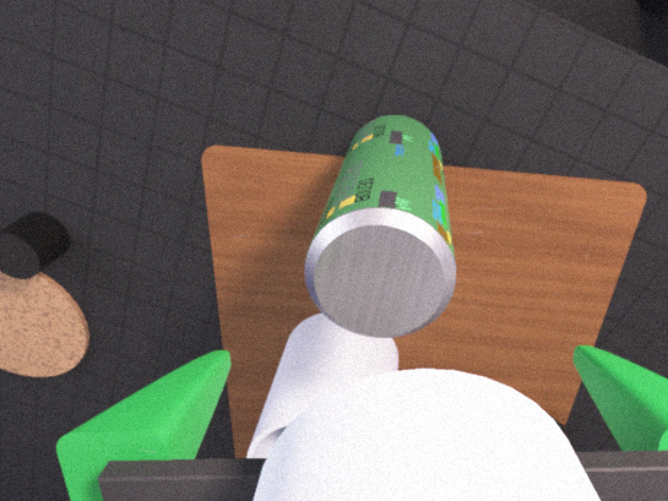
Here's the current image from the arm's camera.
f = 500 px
Taken left-right from the claw, the coaster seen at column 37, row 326 is located 9.9 inches to the left.
The up/down offset of the can seen at column 385, row 234 from the tool axis, in the gripper's own frame, is 1.4 inches up.
Straight-line range from the fingertips to the cylinder seen at column 30, row 245: 10.1 inches.
For alignment with the spot at column 287, row 290, the direction of travel is left.
